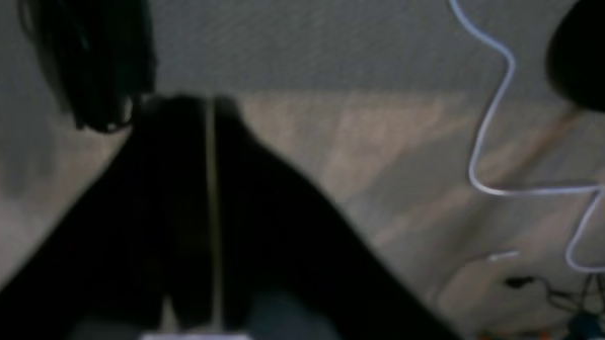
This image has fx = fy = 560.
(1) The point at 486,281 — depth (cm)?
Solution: About 105.8 cm.
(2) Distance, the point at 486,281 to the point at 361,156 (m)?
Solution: I get 0.415 m.
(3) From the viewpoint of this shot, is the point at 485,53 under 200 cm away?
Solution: Yes.
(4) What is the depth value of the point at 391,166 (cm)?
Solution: The point at 391,166 sits about 82.4 cm away.
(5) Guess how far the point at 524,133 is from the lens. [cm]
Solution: About 81.3 cm from the camera.
